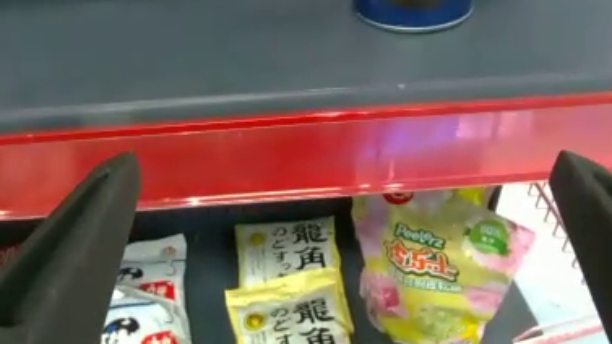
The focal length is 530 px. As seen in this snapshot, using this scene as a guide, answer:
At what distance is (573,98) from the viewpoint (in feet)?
0.601

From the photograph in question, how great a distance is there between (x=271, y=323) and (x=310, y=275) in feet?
0.154

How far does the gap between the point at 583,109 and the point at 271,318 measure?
0.258m

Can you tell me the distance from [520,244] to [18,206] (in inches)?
10.64

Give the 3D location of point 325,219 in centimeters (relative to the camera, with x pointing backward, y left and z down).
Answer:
(-43.4, -1.6, 3.9)

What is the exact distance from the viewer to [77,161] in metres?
0.221

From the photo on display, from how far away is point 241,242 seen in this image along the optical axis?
1.373 ft

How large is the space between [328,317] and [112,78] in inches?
9.03

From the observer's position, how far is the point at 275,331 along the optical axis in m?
0.368

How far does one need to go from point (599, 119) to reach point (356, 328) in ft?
0.802

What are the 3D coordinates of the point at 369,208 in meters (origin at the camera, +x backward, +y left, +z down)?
(-0.355, -0.042, 0.024)

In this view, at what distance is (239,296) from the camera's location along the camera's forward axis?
0.388 m

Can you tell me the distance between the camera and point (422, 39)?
0.206 metres

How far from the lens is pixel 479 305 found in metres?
0.337

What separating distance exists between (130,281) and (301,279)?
12.5cm

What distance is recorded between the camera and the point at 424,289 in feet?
1.111

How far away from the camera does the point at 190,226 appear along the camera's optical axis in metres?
0.436

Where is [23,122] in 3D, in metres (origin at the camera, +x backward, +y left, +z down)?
(-0.212, 0.112, -0.020)
